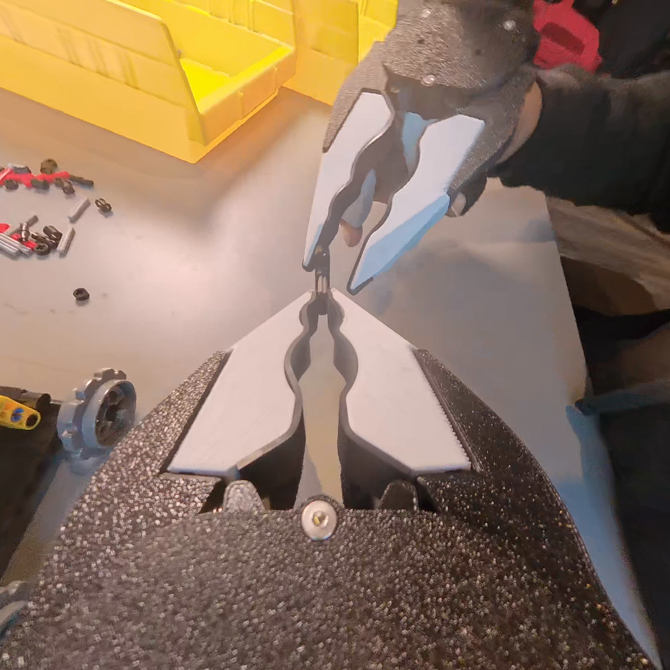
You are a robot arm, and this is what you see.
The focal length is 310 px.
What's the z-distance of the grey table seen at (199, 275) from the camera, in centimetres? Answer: 21.5 centimeters.
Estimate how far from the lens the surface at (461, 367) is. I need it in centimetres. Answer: 22.5 centimeters.
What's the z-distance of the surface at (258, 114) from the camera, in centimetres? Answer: 34.3 centimeters.
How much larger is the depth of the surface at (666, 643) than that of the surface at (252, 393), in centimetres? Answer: 7.9 centimeters.
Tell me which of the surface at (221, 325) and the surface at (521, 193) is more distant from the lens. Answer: The surface at (521, 193).
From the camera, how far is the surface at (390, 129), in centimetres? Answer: 16.0 centimeters.
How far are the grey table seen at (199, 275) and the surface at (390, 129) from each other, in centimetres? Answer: 15.2 centimeters.
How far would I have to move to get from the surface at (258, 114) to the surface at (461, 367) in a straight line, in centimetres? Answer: 35.0 centimeters.
